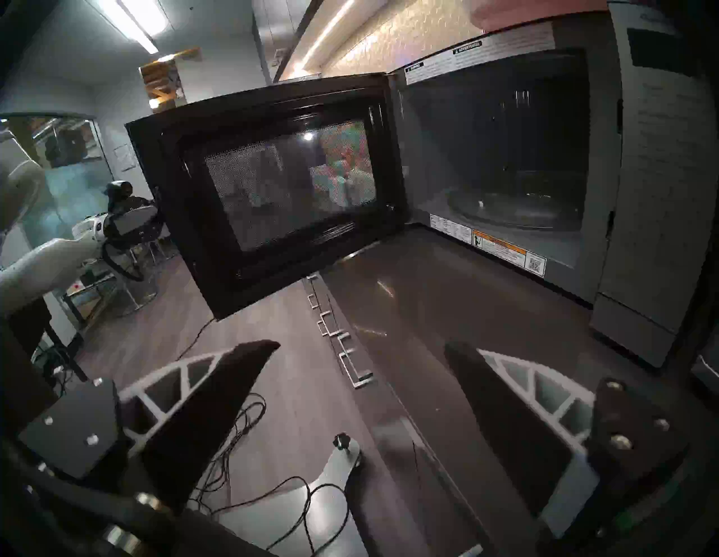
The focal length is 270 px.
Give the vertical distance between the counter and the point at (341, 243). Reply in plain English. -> Its height is 3.7 cm.
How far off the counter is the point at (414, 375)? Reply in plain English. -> Its height is 0.0 cm.
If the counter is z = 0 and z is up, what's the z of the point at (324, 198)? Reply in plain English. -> Its height is 12.1 cm.
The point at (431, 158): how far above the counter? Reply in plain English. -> Its height is 12.8 cm.
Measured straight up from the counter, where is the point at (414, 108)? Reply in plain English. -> Its height is 23.0 cm.
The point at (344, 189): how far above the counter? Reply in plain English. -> Its height is 12.2 cm.
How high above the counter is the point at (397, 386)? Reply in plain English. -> It's 0.0 cm up.
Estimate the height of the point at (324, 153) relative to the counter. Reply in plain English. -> It's 19.2 cm up.
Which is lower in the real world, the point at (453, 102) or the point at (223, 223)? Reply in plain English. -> It's the point at (223, 223).
